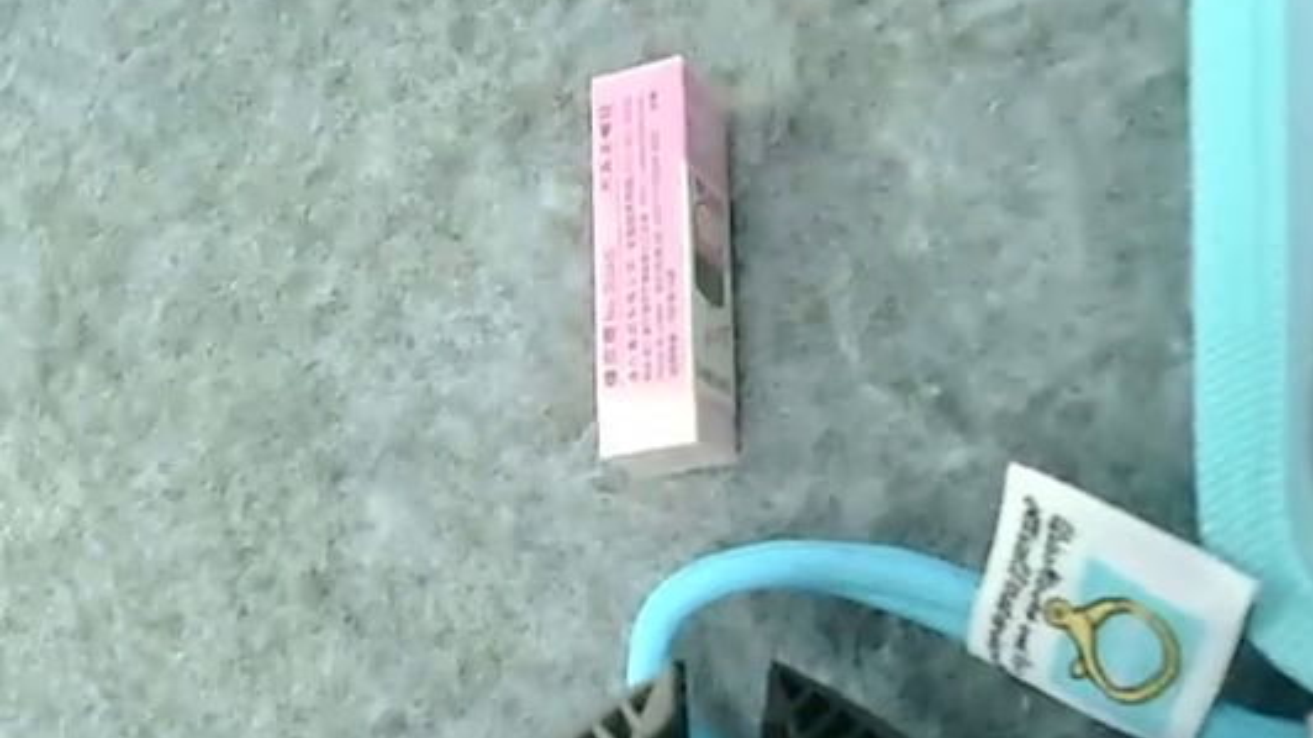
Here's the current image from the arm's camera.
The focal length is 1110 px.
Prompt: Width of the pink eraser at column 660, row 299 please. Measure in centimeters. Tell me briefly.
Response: 2.0 centimetres

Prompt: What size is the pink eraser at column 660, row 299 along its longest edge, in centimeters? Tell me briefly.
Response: close to 5.7 centimetres

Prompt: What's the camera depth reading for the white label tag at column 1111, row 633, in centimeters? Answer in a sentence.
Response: I'd say 12.3 centimetres.

